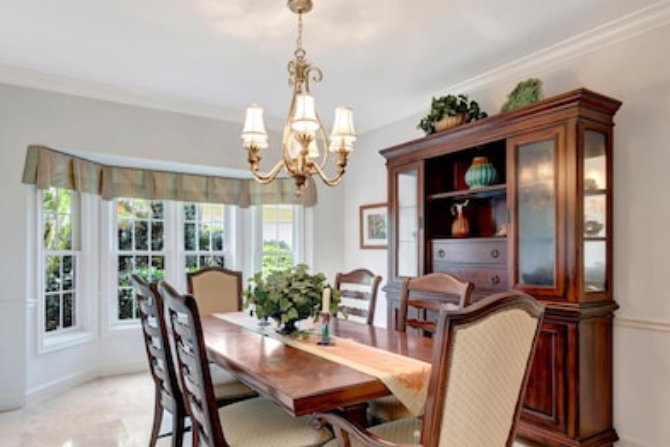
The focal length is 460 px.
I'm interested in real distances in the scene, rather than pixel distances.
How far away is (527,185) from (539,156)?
184mm

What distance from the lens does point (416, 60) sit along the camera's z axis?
133 inches

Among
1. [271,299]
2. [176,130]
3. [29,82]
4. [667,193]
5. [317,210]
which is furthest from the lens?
[317,210]

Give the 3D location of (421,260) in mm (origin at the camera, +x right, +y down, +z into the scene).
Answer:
(660, 295, 3633)

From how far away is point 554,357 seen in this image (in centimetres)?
273

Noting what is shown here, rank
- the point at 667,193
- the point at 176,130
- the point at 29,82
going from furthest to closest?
the point at 176,130
the point at 29,82
the point at 667,193

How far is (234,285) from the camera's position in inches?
137

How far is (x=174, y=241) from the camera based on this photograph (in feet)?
15.0

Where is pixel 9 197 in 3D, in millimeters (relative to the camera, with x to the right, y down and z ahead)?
(-2446, -194, 3281)

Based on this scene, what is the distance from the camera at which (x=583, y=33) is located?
119 inches

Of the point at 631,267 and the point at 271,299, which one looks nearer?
the point at 271,299

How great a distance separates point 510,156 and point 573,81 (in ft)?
2.23

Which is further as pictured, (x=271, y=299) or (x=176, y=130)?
(x=176, y=130)

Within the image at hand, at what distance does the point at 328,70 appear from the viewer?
3.51 m

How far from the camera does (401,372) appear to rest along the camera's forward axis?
69.4 inches

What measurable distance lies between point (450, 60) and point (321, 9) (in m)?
1.18

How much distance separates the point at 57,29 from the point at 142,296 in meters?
1.80

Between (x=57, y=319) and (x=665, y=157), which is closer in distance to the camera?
(x=665, y=157)

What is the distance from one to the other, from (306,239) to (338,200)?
58cm

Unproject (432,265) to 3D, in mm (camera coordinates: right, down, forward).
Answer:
(740, 335, 3641)

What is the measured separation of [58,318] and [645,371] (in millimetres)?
4335

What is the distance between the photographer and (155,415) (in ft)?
8.52

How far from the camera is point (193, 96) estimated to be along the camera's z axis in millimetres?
3991
